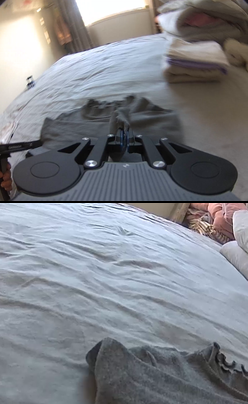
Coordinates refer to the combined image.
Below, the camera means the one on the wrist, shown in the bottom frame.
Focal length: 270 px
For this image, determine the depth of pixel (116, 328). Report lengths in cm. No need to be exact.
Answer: 29 centimeters from the camera.
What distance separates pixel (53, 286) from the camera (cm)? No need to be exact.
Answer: Somewhere near 32 centimeters.
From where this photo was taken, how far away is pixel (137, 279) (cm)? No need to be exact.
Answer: About 45 centimeters from the camera.
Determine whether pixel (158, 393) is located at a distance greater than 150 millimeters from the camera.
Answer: Yep
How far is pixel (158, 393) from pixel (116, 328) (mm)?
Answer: About 103 millimeters.
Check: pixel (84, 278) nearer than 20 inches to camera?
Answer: Yep
